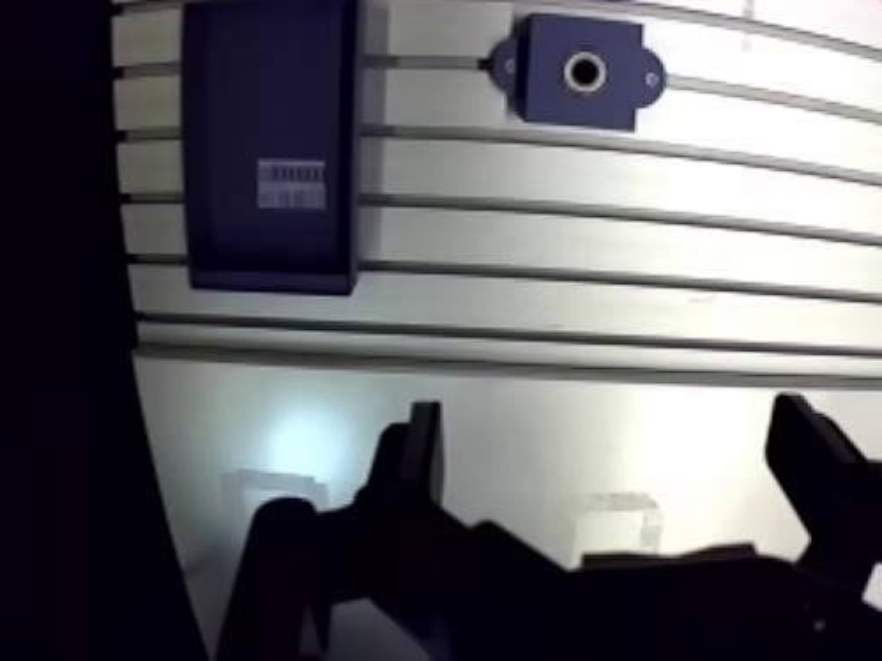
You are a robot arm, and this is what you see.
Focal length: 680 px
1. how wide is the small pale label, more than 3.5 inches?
no
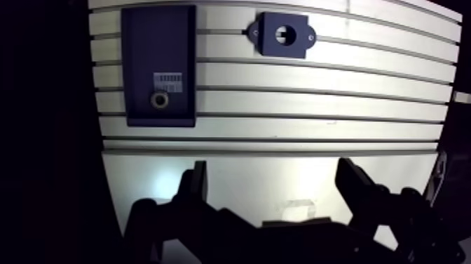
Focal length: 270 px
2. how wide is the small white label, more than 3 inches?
no
